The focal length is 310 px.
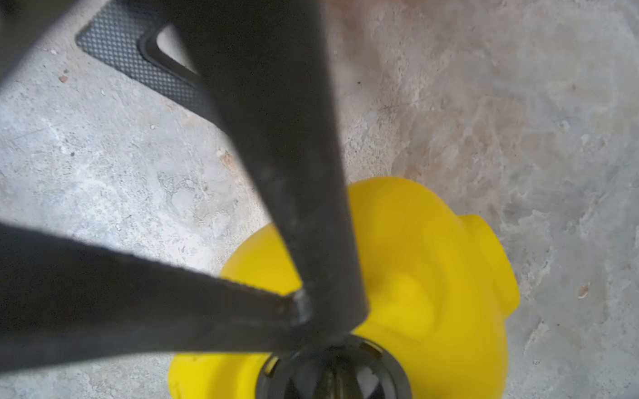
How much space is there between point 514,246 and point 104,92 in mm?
256

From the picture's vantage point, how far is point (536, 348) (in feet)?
0.654

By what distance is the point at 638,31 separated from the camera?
0.615 ft

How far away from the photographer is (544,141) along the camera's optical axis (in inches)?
7.42

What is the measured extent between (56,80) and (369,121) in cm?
16.9

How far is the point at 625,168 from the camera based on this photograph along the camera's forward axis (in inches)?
7.63

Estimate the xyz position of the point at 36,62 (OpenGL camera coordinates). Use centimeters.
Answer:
(-14.6, 6.7, -16.7)

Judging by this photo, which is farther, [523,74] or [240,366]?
[523,74]

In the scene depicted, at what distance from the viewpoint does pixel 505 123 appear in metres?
0.186

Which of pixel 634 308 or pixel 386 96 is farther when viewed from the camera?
pixel 634 308

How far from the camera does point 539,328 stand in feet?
0.651

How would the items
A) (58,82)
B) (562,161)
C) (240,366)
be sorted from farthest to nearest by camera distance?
(562,161)
(58,82)
(240,366)

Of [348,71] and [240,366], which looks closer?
[240,366]

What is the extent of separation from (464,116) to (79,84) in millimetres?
216

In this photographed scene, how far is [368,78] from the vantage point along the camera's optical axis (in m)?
0.178

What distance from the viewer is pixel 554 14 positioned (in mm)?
183

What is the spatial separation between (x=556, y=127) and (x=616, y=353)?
0.516 ft

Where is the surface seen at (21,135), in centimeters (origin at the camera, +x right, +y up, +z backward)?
(-15.6, 3.2, -16.9)

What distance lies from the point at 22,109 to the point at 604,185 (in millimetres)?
347

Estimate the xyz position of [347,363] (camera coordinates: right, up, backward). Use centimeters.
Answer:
(0.9, -4.6, -9.1)

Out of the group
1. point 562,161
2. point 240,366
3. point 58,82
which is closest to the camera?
point 240,366

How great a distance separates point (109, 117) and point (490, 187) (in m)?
0.225

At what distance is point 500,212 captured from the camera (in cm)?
19.0
